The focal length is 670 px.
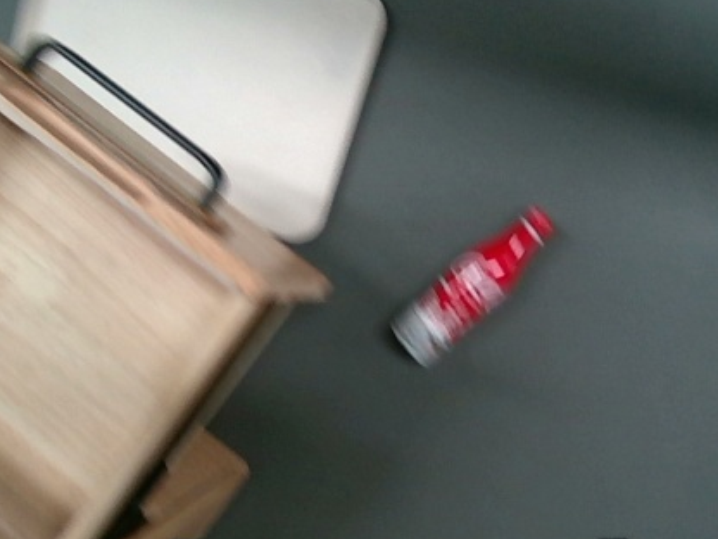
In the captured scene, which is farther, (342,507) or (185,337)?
(342,507)

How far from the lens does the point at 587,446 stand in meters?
0.660

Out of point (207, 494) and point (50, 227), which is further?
point (207, 494)

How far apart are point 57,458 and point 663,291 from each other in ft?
1.807

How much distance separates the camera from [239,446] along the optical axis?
2.445 feet

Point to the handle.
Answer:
(138, 106)

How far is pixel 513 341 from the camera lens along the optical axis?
26.50 inches

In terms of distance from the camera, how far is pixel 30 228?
0.488 metres

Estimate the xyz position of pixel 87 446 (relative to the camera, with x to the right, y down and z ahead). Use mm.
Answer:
(-189, 125, 478)

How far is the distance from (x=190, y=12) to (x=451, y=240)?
36.2 cm

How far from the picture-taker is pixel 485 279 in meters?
0.630

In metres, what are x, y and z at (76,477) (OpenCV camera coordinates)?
(-0.197, 0.147, 0.480)

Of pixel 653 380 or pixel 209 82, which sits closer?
pixel 653 380

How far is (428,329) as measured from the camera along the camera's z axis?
2.113 ft

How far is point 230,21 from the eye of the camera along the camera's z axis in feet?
2.392

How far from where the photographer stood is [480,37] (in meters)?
0.671

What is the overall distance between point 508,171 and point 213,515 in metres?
0.484

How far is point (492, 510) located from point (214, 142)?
49.2 centimetres
